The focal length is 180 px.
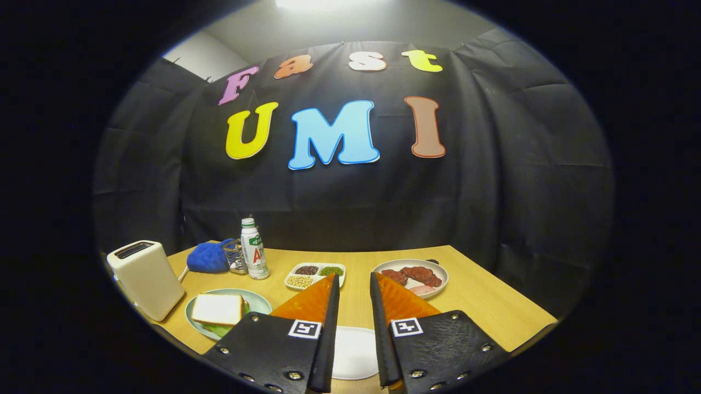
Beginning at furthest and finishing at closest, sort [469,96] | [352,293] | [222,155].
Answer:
[222,155] → [469,96] → [352,293]

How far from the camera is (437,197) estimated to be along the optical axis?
63.9 centimetres

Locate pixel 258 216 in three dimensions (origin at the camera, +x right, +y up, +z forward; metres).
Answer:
(-0.418, -0.061, 0.685)

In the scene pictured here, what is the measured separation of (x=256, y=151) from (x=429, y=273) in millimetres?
836

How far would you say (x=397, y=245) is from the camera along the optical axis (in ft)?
2.190

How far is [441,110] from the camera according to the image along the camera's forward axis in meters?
0.596

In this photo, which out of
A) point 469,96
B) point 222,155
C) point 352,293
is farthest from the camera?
point 222,155

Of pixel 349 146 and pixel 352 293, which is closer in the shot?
pixel 352 293

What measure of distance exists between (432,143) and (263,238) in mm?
832

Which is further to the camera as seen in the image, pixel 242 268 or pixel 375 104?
pixel 375 104

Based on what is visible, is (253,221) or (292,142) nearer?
(253,221)

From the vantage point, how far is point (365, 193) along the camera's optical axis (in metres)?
0.649

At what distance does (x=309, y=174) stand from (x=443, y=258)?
0.600 m

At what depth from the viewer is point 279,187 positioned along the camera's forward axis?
671 mm

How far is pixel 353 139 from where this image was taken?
623 mm

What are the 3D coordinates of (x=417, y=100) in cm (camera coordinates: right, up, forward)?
(25.4, 49.4, 59.9)

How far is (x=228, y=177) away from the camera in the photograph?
0.689m

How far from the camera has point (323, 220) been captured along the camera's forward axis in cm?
66.9

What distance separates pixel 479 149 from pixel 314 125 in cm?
69.3

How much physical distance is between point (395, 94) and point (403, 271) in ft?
2.495

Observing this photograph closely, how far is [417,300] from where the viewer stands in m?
0.090

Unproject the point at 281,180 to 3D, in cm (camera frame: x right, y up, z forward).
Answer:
(-29.9, 10.6, 66.9)

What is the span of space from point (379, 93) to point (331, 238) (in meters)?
0.712
